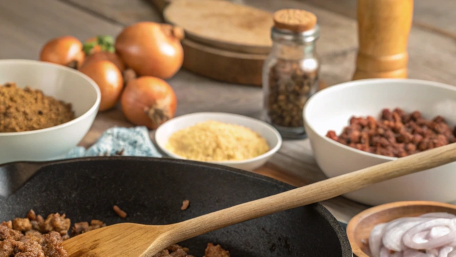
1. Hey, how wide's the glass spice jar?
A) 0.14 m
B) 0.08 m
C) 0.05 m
C
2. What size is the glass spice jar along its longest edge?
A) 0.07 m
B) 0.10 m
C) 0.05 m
B
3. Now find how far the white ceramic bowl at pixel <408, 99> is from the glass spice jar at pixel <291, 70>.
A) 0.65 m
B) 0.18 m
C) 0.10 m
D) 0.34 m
C
